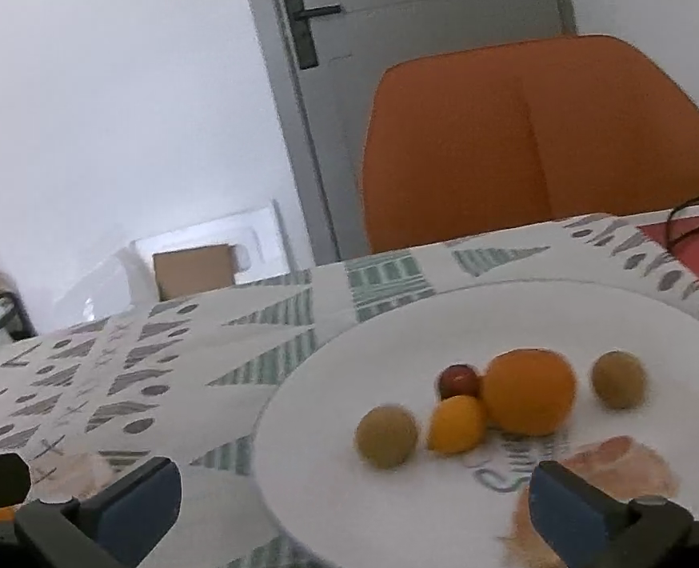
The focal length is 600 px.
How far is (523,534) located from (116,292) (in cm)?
161.8

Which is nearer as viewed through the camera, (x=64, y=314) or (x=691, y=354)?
(x=691, y=354)

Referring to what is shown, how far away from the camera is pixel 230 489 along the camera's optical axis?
0.886 ft

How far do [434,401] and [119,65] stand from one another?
64.60 inches

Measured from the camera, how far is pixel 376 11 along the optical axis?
5.081ft

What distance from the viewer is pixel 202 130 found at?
1.665 meters

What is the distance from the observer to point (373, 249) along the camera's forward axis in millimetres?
687

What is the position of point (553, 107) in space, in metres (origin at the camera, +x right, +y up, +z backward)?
(0.271, 0.238, -0.741)

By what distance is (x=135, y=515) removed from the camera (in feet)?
0.337

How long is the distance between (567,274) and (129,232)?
1.607 meters

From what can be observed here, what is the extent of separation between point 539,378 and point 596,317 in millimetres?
70

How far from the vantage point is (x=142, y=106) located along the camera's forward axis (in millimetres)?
1633

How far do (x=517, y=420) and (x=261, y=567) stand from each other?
4.85 inches

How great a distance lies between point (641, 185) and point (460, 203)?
0.249 meters

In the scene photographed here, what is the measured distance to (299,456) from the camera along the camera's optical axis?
24.3 centimetres

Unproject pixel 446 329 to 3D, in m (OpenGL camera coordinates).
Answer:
(0.052, -0.024, -0.315)

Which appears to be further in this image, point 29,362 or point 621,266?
point 29,362

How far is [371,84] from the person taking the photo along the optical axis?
5.320 ft

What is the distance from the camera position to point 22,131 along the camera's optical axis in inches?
64.41

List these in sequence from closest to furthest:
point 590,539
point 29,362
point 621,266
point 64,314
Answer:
point 590,539
point 621,266
point 29,362
point 64,314

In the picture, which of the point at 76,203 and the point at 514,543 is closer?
the point at 514,543

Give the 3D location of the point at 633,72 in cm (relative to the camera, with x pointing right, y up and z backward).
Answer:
(38.0, 29.0, -70.5)

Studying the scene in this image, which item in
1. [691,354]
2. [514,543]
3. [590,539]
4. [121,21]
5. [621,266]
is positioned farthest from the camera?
[121,21]
